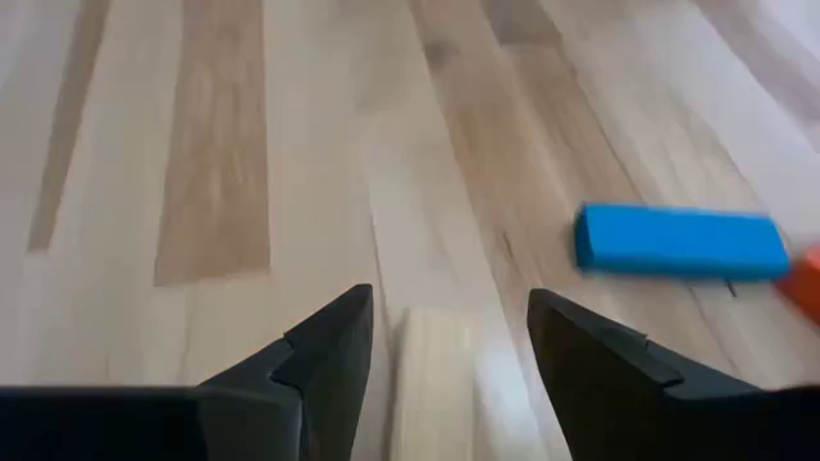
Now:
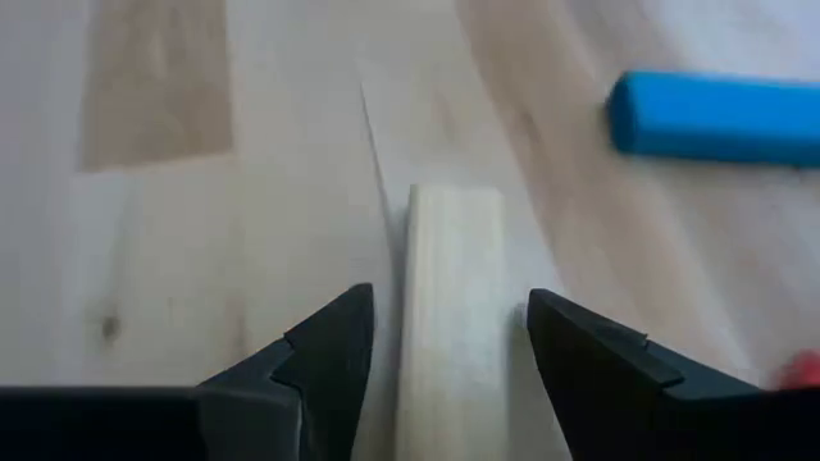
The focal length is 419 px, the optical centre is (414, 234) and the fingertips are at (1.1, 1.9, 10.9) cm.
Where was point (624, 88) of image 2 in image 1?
[584, 218]
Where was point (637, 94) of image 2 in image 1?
[591, 224]
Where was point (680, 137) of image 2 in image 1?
[628, 262]
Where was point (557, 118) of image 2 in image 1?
[530, 239]
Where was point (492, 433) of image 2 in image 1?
out of view
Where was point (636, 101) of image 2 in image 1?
[590, 230]
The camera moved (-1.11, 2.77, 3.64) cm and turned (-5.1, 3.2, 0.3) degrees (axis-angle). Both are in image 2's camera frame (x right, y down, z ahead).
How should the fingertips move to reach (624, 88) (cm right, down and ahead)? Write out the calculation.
Same point in image 1: (584, 218)
Lens distortion: small
Without the rotation = (584, 218) rotated by (5.1, -3.2, -0.3) degrees = (558, 180)
Shift in y = 180 - 88 = 92 px
Pixels from centre = 180 - 234 = -54 px
Depth = (focal length * move down - pixels from centre * move ahead) / shift = (419 * 2.77 - (-54) * 3.64) / 92 = (1160.63 - (-196.56)) / 92 = 1357.19 / 92 = 14.8 cm
Right of the camera = (x - centre x) * depth / focal length = (624 - 414) * 14.8 / 419 = 7.4 cm
Down from the camera = (y - centre y) * depth / focal length = (88 - 234) * 14.8 / 419 = -5.2 cm
Offset = (right, down, depth) - fingertips = (7.4, -5.2, 14.8) - (1.1, 1.9, 10.9) = (6.3, -7.1, 3.9) cm
Between the fingers? no
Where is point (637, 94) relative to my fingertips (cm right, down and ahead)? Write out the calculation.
Same point in image 1: (591, 224)
Lens distortion: small
Without the rotation = (591, 224) rotated by (5.1, -3.2, -0.3) degrees = (565, 186)
Shift in y = 186 - 94 = 92 px
Pixels from centre = 186 - 234 = -48 px
Depth = (focal length * move down - pixels from centre * move ahead) / shift = (419 * 2.77 - (-48) * 3.64) / 92 = (1160.63 - (-174.72)) / 92 = 1335.35 / 92 = 14.5 cm
Right of the camera = (x - centre x) * depth / focal length = (637 - 414) * 14.5 / 419 = 7.7 cm
Down from the camera = (y - centre y) * depth / focal length = (94 - 234) * 14.5 / 419 = -4.8 cm
Offset = (right, down, depth) - fingertips = (7.7, -4.8, 14.5) - (1.1, 1.9, 10.9) = (6.6, -6.7, 3.6) cm
Between the fingers? no
